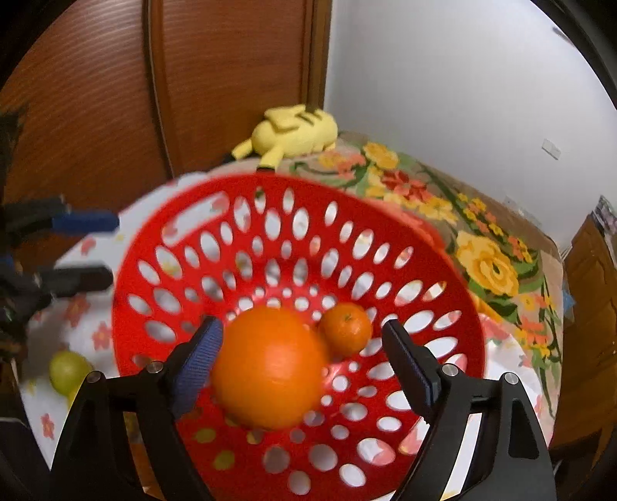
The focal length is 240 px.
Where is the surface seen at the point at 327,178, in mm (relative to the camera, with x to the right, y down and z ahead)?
(95, -290, 861)

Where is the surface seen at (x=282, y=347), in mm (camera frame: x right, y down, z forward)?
(-11, 51, 126)

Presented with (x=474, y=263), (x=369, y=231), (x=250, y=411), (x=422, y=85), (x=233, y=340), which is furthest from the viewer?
(x=422, y=85)

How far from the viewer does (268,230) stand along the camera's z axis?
229 millimetres

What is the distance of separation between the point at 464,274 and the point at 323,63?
1819 millimetres

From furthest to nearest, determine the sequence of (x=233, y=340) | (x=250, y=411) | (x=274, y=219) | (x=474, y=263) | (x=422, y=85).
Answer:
1. (x=422, y=85)
2. (x=474, y=263)
3. (x=274, y=219)
4. (x=233, y=340)
5. (x=250, y=411)

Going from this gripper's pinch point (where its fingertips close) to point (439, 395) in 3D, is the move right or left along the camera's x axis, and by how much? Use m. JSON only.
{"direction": "right", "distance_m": 0.045}

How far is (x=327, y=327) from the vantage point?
7.21 inches

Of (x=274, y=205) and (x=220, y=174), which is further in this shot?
(x=220, y=174)

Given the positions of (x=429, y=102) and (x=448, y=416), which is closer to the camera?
(x=448, y=416)

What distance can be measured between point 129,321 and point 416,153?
2004 millimetres

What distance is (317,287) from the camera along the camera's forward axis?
239 millimetres

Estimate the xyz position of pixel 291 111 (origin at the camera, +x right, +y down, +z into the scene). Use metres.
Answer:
(-0.045, -0.585, 0.835)

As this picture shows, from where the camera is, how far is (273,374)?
11.6 cm

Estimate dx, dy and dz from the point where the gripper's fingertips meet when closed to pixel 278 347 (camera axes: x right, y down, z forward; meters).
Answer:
(-0.015, 0.015, -0.003)

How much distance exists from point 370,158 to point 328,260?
949 mm

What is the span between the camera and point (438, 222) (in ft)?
2.49

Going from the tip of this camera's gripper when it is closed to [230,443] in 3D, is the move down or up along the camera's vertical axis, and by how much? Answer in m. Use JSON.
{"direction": "down", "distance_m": 0.071}

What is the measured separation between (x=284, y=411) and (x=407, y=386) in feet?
0.23

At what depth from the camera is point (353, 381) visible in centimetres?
17.6

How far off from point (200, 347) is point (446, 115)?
6.250 ft

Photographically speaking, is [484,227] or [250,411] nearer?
[250,411]

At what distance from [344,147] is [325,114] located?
0.18 metres

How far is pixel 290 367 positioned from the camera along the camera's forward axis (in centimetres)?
12.0

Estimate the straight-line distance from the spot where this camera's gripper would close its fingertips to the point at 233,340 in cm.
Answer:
4.5

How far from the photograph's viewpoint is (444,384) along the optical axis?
0.06 meters

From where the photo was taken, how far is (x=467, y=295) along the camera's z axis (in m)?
0.13
